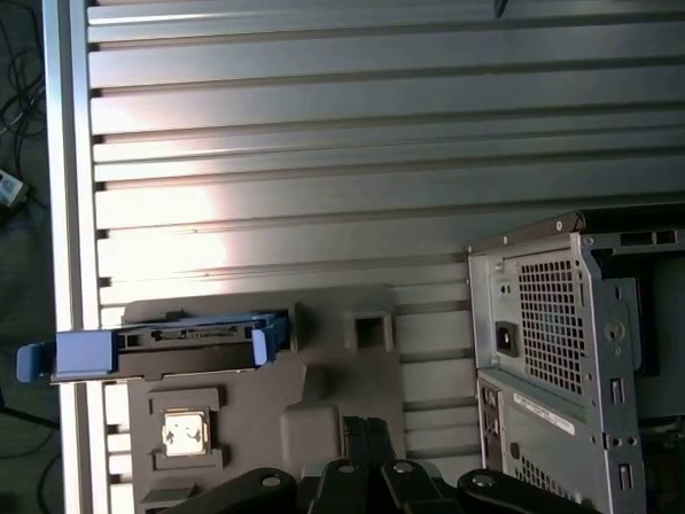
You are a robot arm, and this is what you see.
depth of point column 264, row 427 ... 358 millimeters
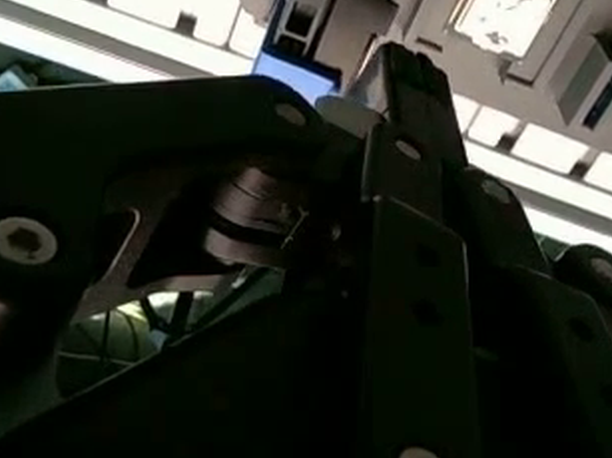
depth of point column 276, row 48 ... 184 millimeters
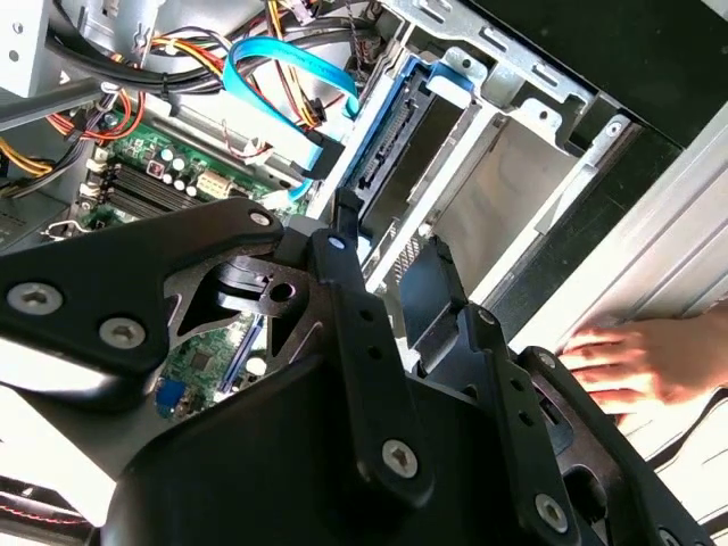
depth of point column 302, row 415 ... 72 millimeters
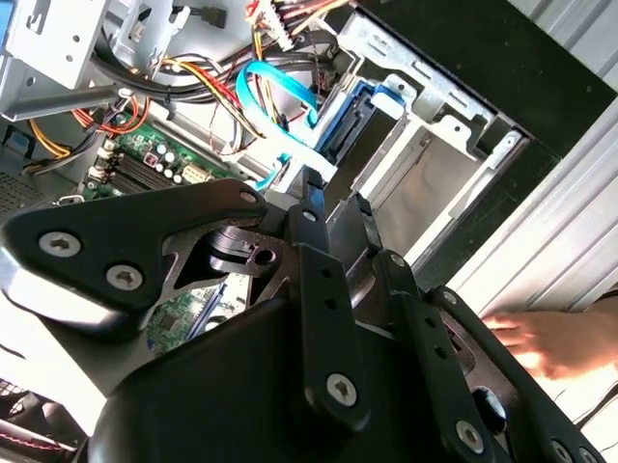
depth of point column 535, row 334 ... 388 millimeters
